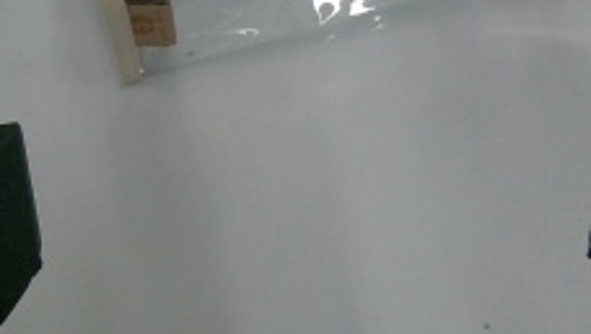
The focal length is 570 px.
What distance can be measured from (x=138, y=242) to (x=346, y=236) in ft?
0.305

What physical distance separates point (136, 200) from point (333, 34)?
4.78 inches

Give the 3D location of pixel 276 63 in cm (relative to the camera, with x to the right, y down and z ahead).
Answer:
(-1.0, -5.0, 26.8)

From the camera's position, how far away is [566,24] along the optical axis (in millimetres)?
269

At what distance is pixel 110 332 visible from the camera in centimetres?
24.5

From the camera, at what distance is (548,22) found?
0.270 meters

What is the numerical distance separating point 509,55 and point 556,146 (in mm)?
47

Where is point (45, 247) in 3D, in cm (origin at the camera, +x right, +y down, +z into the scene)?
(-11.4, 3.7, 25.3)

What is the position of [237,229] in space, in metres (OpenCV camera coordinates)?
(-0.026, 0.028, 0.253)

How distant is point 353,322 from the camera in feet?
0.801

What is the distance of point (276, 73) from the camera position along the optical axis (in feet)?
0.877

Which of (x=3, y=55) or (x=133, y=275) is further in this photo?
(x=3, y=55)

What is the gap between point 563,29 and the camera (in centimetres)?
26.9

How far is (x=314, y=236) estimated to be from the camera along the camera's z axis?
0.252 m

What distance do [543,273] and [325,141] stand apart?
11.0cm

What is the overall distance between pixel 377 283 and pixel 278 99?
0.094 m

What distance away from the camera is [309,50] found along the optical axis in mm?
269

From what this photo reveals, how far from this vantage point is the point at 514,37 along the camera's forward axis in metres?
0.269

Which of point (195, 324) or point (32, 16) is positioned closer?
point (195, 324)

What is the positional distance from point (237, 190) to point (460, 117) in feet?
0.352
